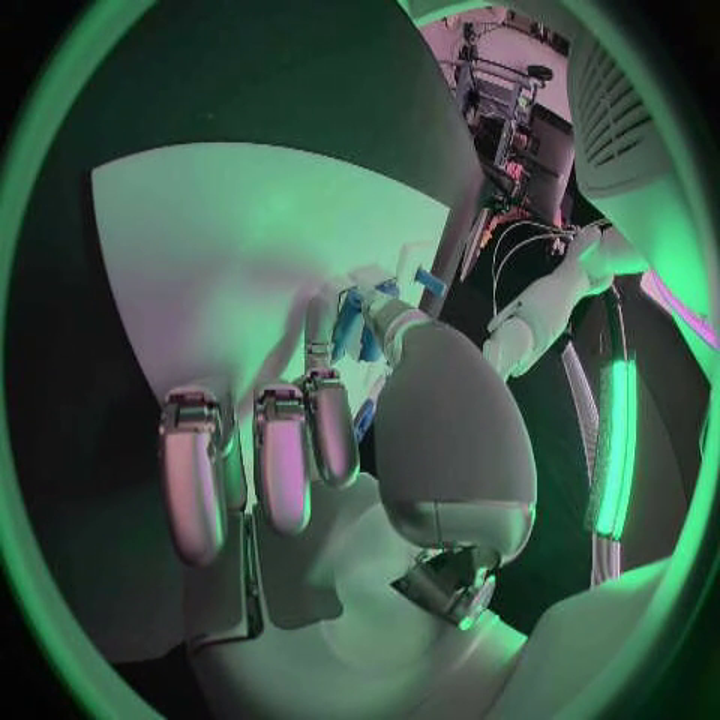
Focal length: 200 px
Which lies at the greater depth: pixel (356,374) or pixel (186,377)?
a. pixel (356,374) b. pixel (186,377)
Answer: a
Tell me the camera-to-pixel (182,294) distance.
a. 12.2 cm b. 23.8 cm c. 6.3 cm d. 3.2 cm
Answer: c
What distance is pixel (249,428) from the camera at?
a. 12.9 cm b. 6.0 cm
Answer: a
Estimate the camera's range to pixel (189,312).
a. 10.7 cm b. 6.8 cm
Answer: b
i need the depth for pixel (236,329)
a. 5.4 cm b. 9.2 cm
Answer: b
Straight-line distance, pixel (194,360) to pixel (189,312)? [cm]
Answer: 2.0 cm
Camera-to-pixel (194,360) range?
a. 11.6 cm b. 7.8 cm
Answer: b
